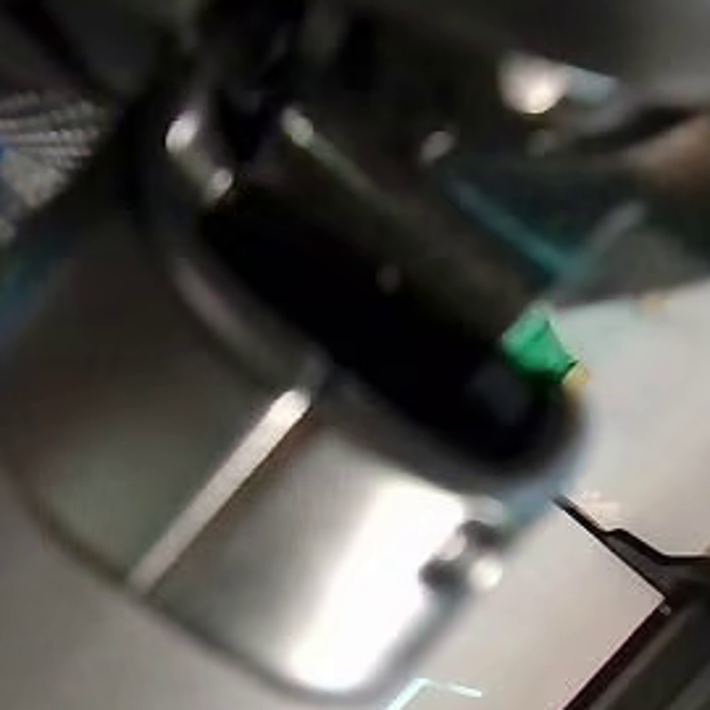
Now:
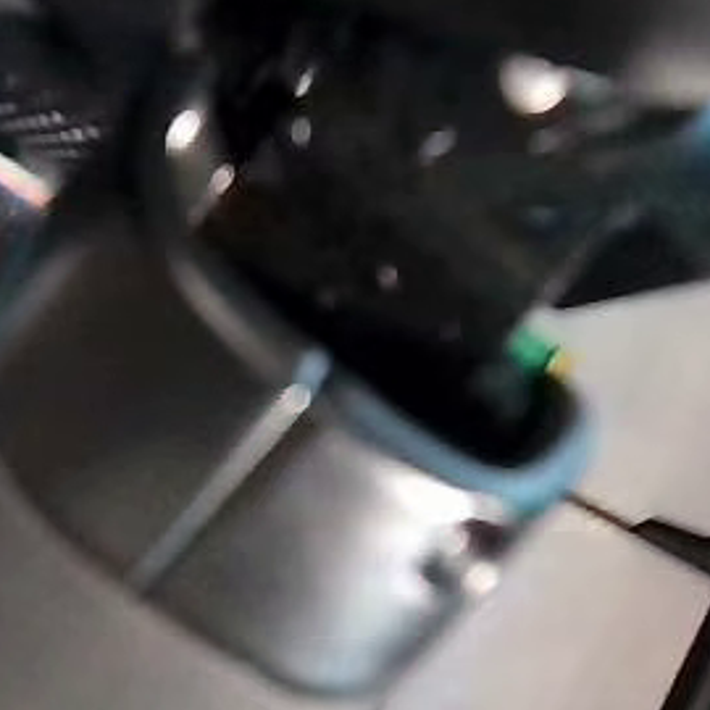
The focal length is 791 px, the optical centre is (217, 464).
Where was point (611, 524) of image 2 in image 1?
[584, 527]
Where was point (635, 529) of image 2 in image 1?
[603, 535]
